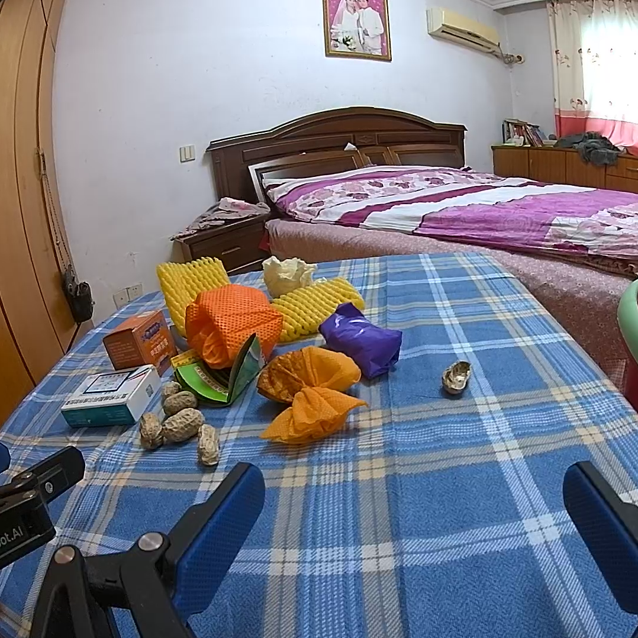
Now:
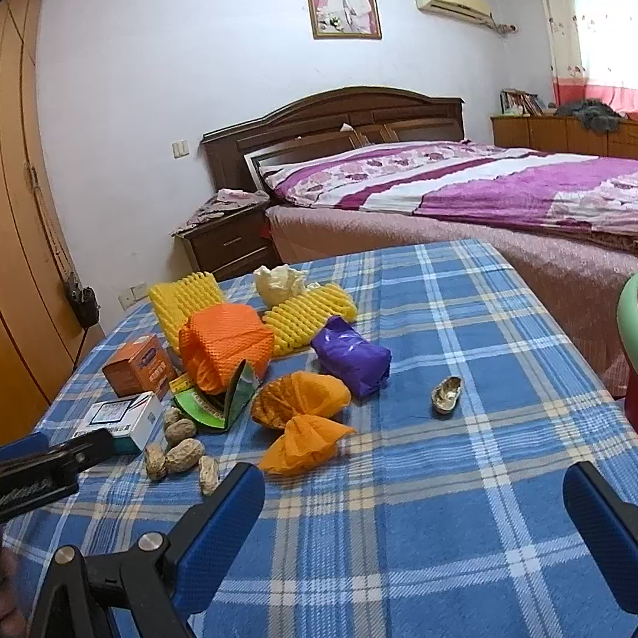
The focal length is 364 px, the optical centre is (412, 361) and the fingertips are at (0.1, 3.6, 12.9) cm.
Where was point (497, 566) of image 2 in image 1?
[515, 534]
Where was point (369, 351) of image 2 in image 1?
[380, 333]
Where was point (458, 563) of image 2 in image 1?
[475, 531]
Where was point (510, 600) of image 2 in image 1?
[531, 567]
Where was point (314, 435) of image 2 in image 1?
[325, 405]
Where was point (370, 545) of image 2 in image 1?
[382, 514]
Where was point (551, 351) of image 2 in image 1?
[555, 346]
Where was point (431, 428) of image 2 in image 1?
[441, 406]
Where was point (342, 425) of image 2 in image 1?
[352, 398]
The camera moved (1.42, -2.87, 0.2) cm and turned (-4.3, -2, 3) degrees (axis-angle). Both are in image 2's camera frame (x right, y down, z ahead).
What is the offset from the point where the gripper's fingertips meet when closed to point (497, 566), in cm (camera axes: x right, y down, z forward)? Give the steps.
Same point in image 1: (515, 534)
Lens distortion: too large to triangulate
Depth ≈ 13.3 cm
Right of the camera ≈ 3.6 cm
Down from the camera ≈ 8.6 cm
From the fingertips = (right, down, depth) - fingertips = (3.6, 8.6, 13.3) - (0.1, 3.6, 12.9) = (3.5, 5.0, 0.4) cm
Between the fingers? no
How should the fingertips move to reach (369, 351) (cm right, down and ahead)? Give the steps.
Same point in image 1: (380, 333)
Lens distortion: small
Without the rotation = (380, 333) rotated by (4.3, 2, -3) degrees = (390, 307)
Disparity in y = 307 - 351 = -44 px
Pixels from centre = 307 - 361 = -54 px
Depth = (focal length × move down - pixels from centre × move ahead) / disparity = (364 × (-2.87) - (-54) × 0.2) / (-44) = (-1044.68 - (-10.8)) / (-44) = -1033.88 / (-44) = 23.5 cm
Right of the camera = (x - centre x) × depth / focal length = (369 - 412) × 23.5 / 364 = -2.8 cm
Down from the camera = (y - centre y) × depth / focal length = (351 - 361) × 23.5 / 364 = -0.6 cm
From the fingertips = (right, down, depth) - fingertips = (-2.8, -0.6, 23.5) - (0.1, 3.6, 12.9) = (-2.9, -4.2, 10.6) cm
Between the fingers? no
